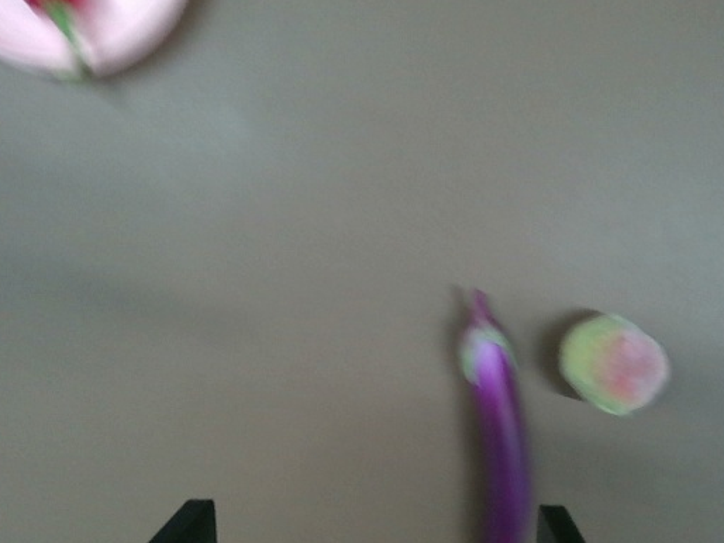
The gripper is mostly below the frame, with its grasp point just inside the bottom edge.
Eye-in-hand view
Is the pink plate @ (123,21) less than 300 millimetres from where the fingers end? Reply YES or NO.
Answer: NO
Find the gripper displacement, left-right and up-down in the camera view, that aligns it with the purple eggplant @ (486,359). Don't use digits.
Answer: sixty-seven millimetres right and seventeen millimetres up
